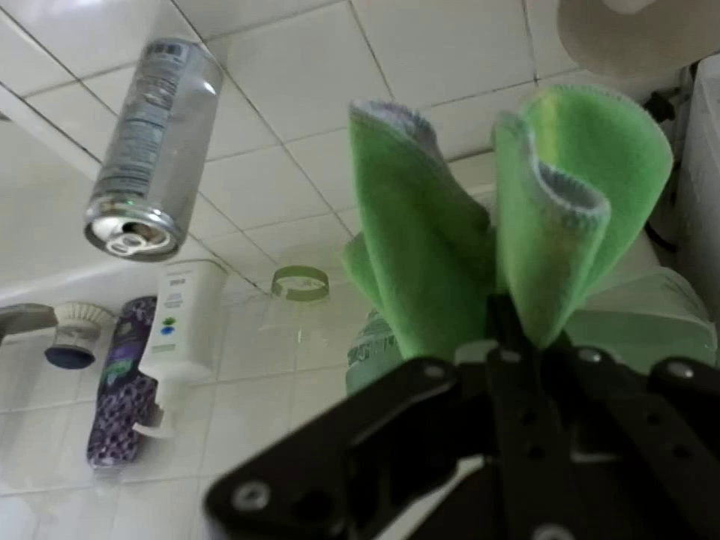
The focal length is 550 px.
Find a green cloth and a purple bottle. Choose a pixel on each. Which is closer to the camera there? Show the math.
Green cloth: pixel (430, 247), depth ~ 17.0 cm
Purple bottle: pixel (122, 375), depth ~ 67.7 cm
Compare the depths: 17.0 < 67.7
Answer: green cloth
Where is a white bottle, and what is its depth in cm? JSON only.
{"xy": [182, 322], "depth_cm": 61.2}
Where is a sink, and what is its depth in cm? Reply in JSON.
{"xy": [10, 199], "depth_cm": 77.5}
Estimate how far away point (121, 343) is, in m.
0.710
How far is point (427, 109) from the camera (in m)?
0.456
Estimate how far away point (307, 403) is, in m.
0.641
